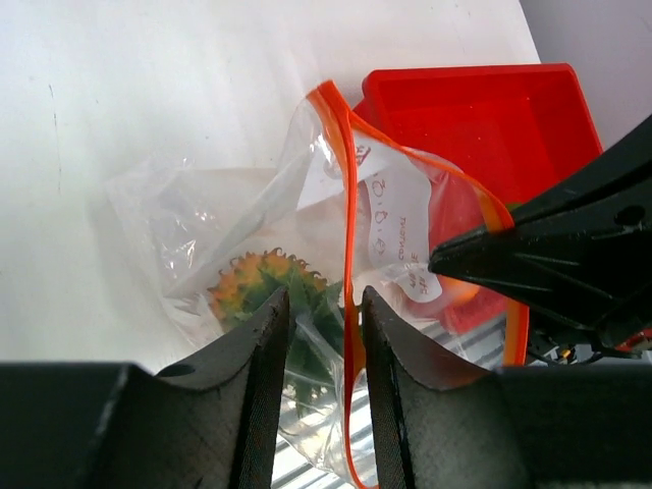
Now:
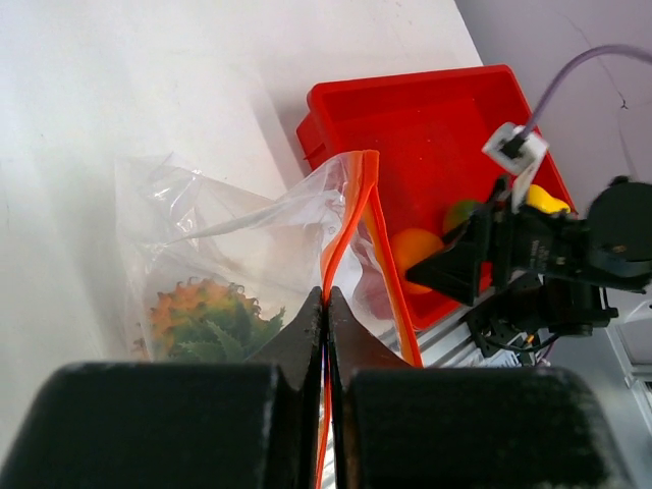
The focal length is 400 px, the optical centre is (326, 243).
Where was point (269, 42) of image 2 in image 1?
[326, 24]
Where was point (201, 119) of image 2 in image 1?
[252, 98]
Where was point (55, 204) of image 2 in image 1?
[106, 171]
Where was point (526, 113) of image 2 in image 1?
[585, 117]
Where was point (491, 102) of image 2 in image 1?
[547, 103]
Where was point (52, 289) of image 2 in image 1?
[97, 256]
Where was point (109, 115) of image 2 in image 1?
[164, 87]
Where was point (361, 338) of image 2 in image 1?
on the gripper
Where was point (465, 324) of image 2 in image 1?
[499, 331]
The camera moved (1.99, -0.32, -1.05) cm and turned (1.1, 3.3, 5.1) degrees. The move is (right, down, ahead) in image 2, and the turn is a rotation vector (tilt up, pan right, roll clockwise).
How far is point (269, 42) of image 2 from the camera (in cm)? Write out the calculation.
In image 1: (326, 24)
Lens distortion: small
Without the rotation = (326, 24) rotated by (-1.1, -3.3, -5.1) degrees = (284, 35)
Disparity in x = 284 - 269 = 15 px
Pixels from centre = 284 - 326 = -42 px
Depth = (focal length * move right - pixels from centre * move ahead) / disparity = (400 * 1.99 - (-42) * (-1.05)) / 15 = (796 - 44.1) / 15 = 751.9 / 15 = 50.1 cm
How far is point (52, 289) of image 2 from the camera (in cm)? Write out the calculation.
In image 1: (97, 256)
Lens distortion: small
Without the rotation = (97, 256) rotated by (-1.1, -3.3, -5.1) degrees = (68, 286)
Disparity in x = 68 - 52 = 16 px
Pixels from centre = 68 - 326 = -258 px
Depth = (focal length * move right - pixels from centre * move ahead) / disparity = (400 * 1.99 - (-258) * (-1.05)) / 16 = (796 - 270.9) / 16 = 525.1 / 16 = 32.8 cm
